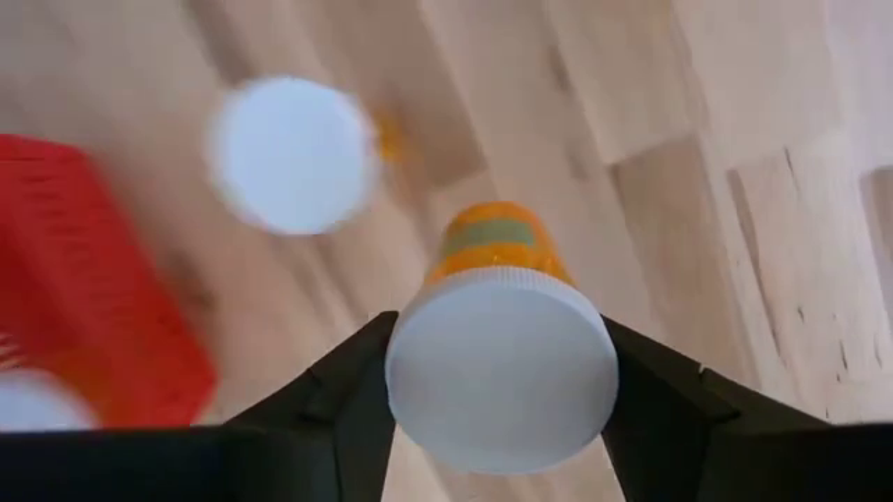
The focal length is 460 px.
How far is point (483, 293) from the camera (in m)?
0.08
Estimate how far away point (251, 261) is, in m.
0.21
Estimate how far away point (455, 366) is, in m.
0.08
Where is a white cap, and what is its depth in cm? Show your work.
Pixel: (500, 363)
Edge pixels: (385, 370), (617, 370)
Size in the image = 617 - 385 = 232 px
True size ≈ 4.2 cm
Depth = focal length · true size / size in the image = 460 · 4.2 / 232 = 8.3 cm
